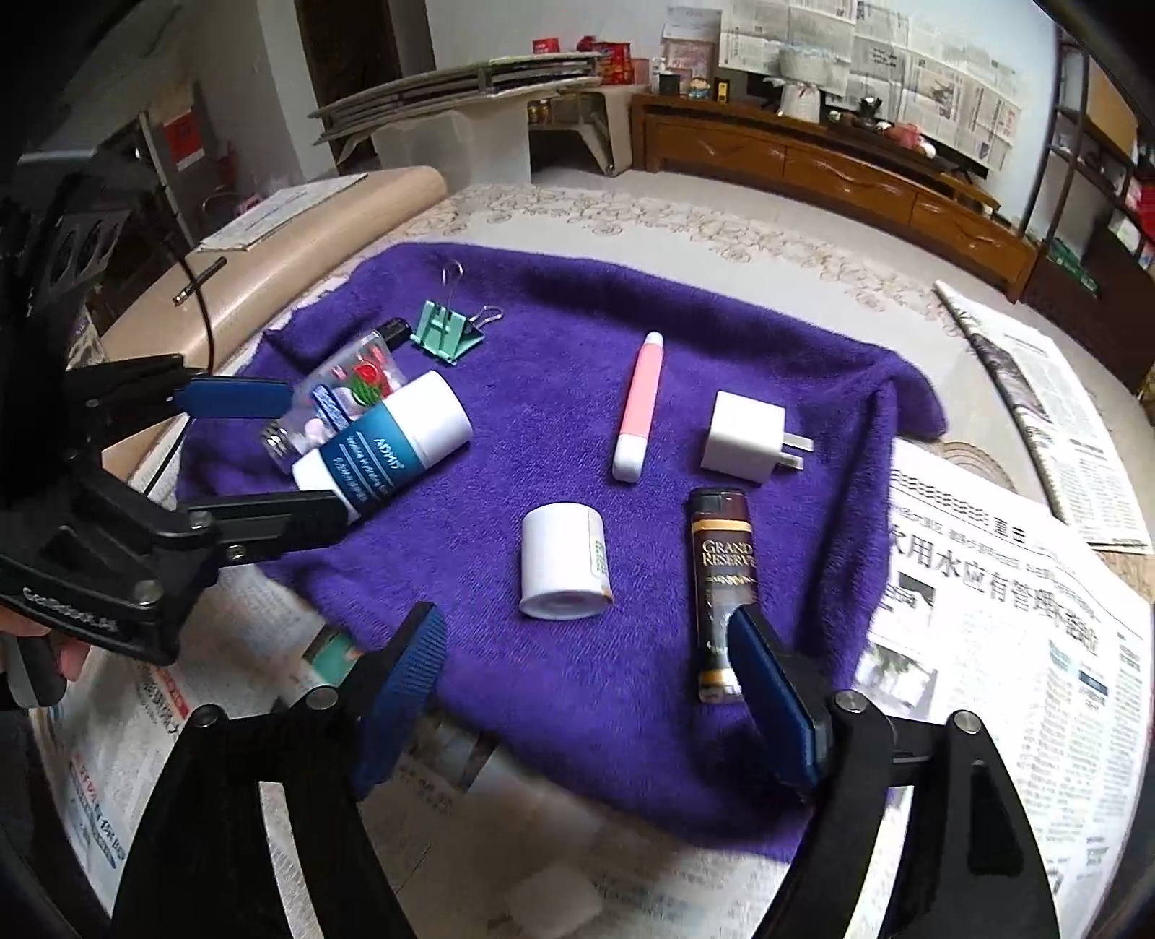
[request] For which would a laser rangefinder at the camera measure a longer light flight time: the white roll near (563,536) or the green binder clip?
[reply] the green binder clip
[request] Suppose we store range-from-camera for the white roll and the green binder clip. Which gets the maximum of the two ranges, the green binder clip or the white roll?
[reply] the green binder clip
